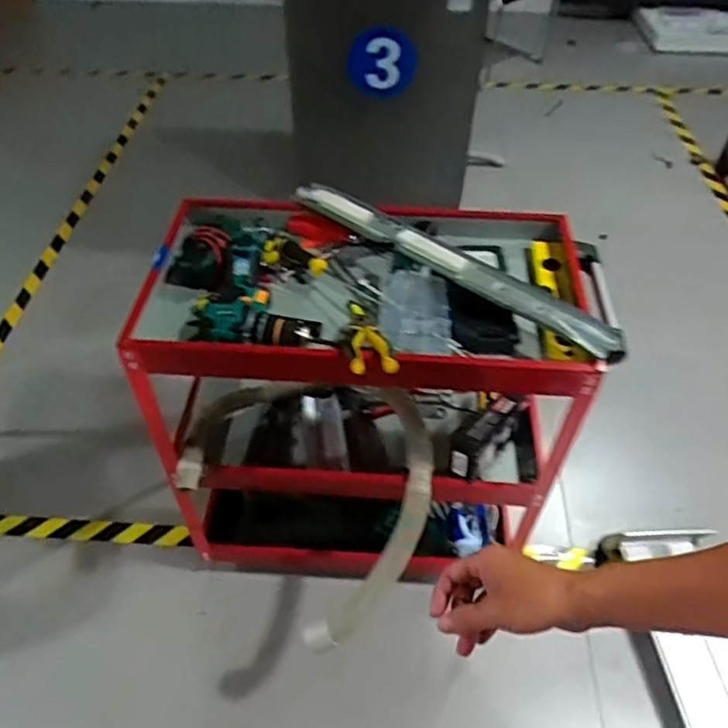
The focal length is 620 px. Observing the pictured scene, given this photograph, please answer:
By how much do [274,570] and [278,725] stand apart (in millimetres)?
284

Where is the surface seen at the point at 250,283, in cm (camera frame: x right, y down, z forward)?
(-16.8, -12.0, 92.4)

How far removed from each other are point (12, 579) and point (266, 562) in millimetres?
522

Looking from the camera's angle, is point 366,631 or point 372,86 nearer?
point 366,631

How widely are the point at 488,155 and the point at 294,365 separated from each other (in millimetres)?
1846

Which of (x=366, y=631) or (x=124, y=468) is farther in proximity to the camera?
(x=124, y=468)

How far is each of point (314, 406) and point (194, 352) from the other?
39.9cm

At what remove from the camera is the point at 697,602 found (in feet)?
1.366

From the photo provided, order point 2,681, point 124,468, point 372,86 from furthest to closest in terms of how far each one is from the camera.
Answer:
point 372,86 > point 124,468 > point 2,681

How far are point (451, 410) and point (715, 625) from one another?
31.08 inches

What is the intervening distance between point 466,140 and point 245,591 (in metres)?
1.763

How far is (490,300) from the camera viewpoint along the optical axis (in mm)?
887

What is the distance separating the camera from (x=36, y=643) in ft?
3.928

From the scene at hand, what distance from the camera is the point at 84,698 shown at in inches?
45.04

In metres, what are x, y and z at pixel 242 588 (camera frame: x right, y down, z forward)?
(-0.254, 0.471, 1.305)

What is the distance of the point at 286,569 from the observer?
1314 millimetres

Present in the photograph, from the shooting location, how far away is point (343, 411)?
3.891ft

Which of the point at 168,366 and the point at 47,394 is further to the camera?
the point at 47,394

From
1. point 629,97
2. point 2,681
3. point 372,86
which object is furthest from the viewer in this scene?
point 629,97

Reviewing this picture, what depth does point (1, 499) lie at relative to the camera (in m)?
1.468

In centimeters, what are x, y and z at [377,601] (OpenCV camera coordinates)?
(2.8, 49.5, 130.1)

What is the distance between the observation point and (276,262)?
100.9 centimetres

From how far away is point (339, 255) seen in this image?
102.2 centimetres
